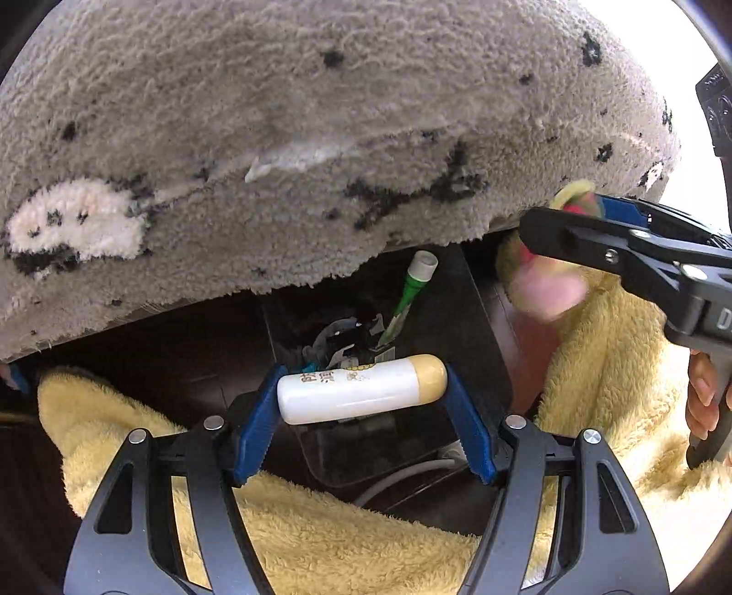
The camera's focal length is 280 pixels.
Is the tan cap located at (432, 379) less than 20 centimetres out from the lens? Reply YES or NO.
YES
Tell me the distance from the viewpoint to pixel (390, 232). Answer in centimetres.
18.2 centimetres or so.
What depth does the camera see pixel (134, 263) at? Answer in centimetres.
Pixel (134, 263) sits about 11.0 centimetres away.
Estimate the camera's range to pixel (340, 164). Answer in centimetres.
Its depth is about 11.6 centimetres.
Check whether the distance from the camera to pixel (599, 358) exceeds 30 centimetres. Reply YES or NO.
NO
